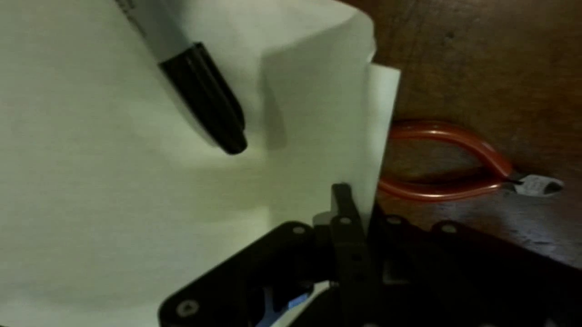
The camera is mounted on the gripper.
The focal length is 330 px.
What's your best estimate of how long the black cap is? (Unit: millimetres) approx. 50 millimetres
